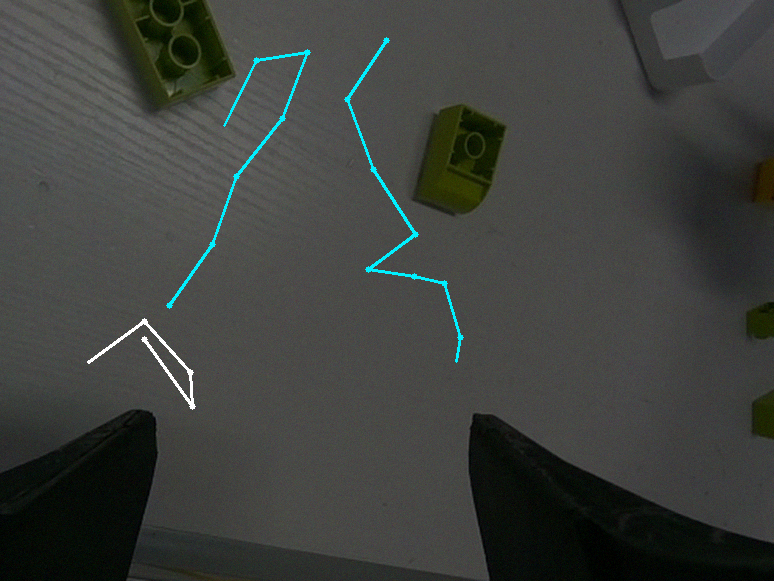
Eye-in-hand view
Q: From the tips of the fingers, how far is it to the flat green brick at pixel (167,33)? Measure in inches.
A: 7.3 inches.
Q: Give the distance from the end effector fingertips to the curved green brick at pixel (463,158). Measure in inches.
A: 8.6 inches.
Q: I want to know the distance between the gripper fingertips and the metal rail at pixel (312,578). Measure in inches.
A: 9.0 inches.
